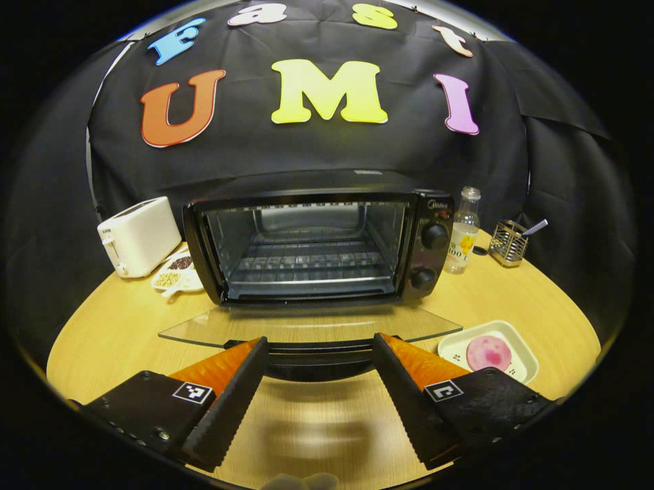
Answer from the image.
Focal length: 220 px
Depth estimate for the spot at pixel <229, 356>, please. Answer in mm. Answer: About 106 mm.
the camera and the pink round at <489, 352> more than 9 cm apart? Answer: Yep.
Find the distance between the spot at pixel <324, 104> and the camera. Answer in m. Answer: About 0.481 m.
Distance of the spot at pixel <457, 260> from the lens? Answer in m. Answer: About 0.354 m.
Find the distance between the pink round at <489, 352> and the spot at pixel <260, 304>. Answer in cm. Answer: About 32.7 cm.
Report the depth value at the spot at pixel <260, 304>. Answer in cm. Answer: About 27.9 cm.
